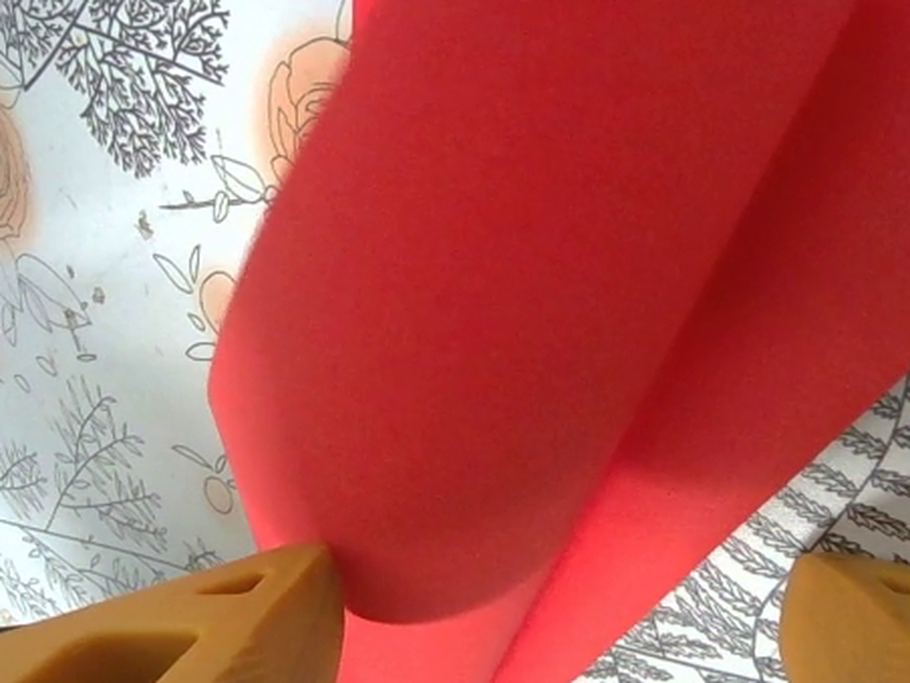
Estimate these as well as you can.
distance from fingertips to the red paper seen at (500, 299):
40 mm
